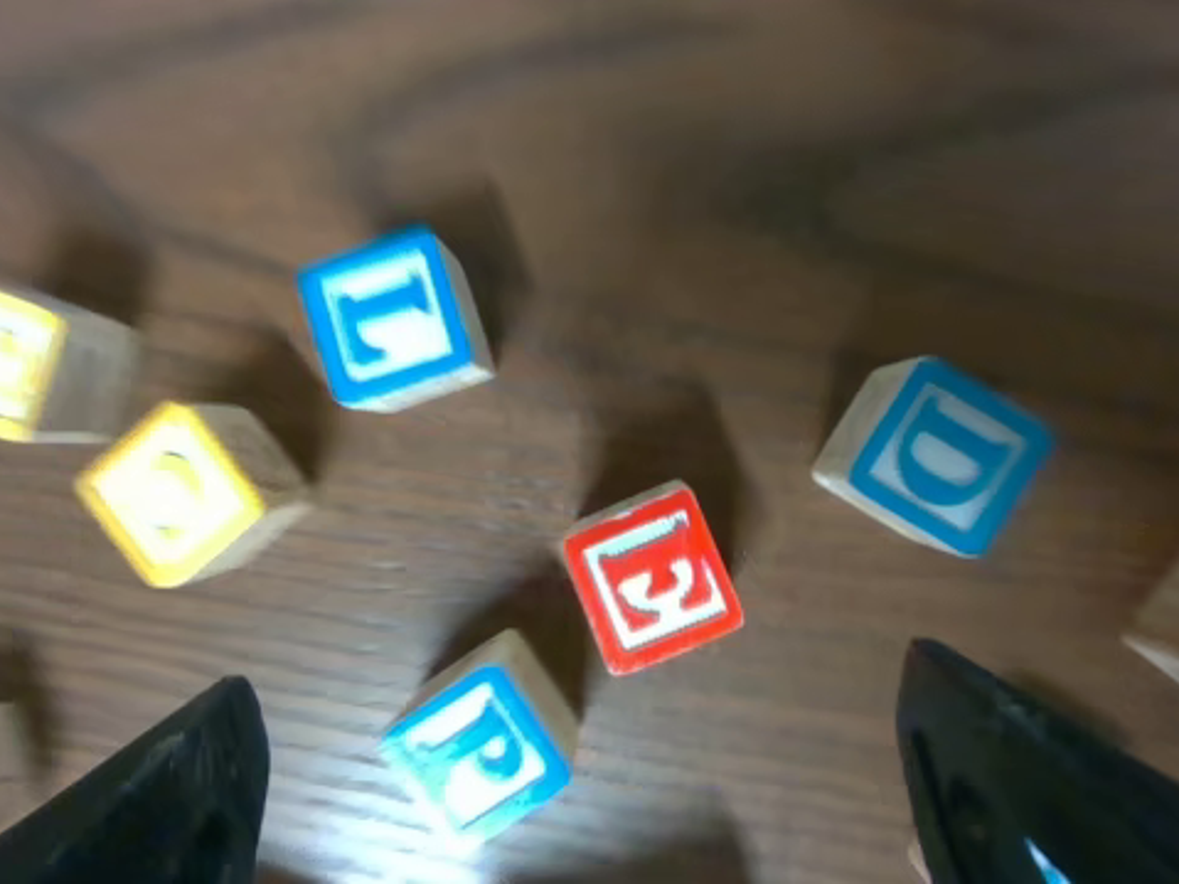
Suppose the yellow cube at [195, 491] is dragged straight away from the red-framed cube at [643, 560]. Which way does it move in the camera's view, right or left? Left.
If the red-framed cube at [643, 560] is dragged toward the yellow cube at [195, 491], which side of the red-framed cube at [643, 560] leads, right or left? Left.
